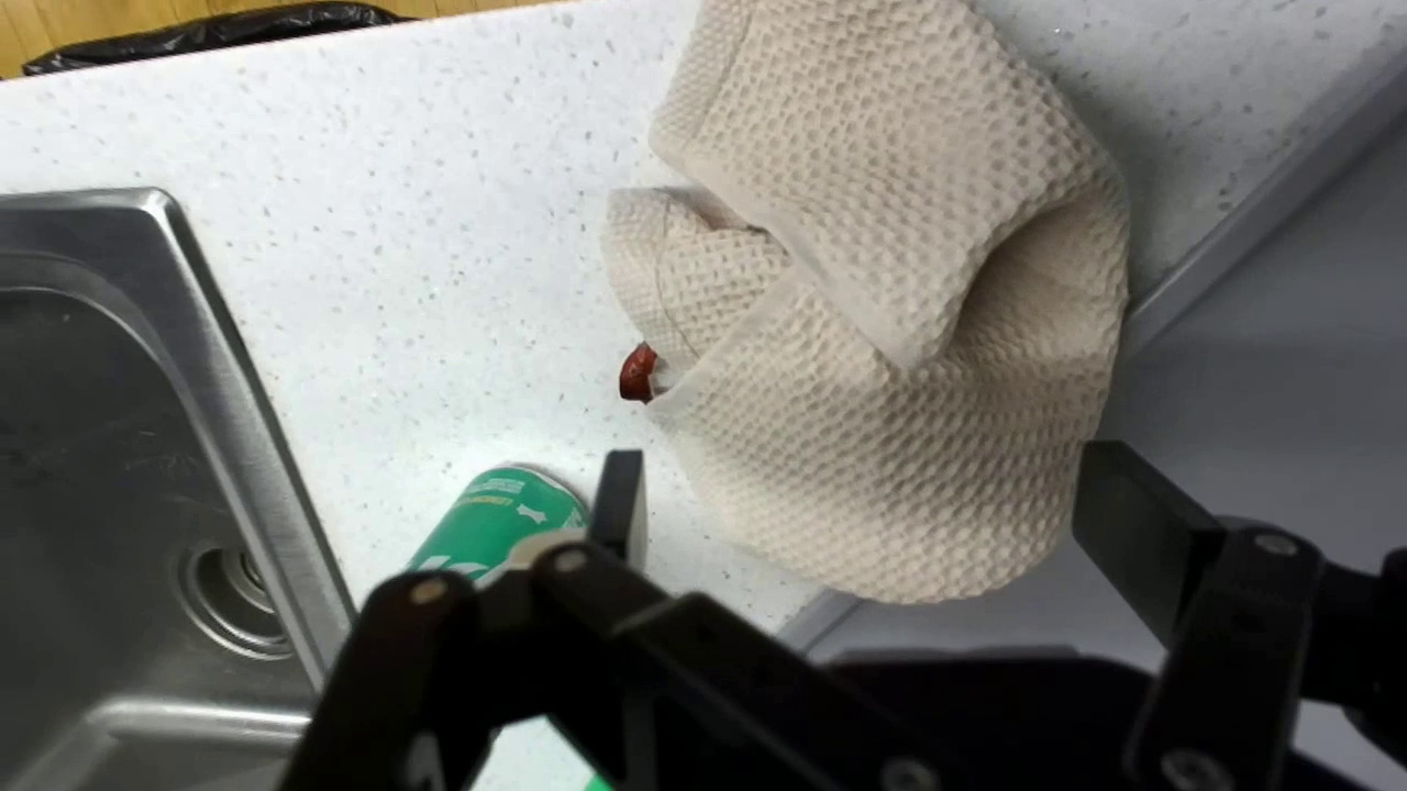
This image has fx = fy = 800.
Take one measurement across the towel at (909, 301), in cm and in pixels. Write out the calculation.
Actual span ≈ 14.4 cm
Opposite edges: (620, 301), (1123, 301)
Span in pixels = 1123 - 620 = 503 px
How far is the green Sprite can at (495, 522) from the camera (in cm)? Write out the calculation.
Actual span ≈ 6.5 cm
Opposite edges: (408, 566), (565, 488)
Span in pixels = sqrt((565 - 408)^2 + (566 - 488)^2) = 175 px
Depth = focal length * actual span / span in pixels = 800 * 6.5 / 175 = 29.7 cm
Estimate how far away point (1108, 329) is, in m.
0.23
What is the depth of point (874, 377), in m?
0.21
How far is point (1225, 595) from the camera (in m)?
0.10
